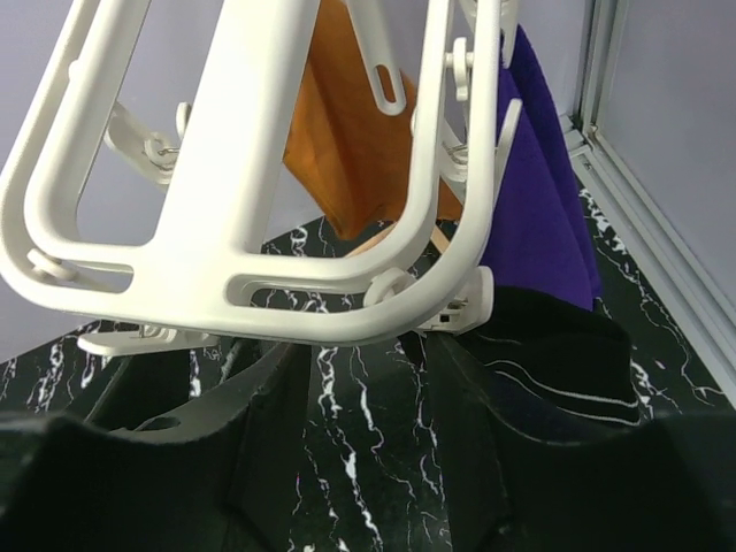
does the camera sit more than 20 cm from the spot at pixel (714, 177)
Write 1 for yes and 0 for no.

1

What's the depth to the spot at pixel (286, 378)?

11.0 cm.

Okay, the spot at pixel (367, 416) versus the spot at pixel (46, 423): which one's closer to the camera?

The spot at pixel (46, 423).

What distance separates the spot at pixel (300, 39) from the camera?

13.3 cm.

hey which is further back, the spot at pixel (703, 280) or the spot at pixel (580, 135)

The spot at pixel (580, 135).

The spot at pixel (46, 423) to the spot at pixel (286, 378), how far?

7.5 cm.

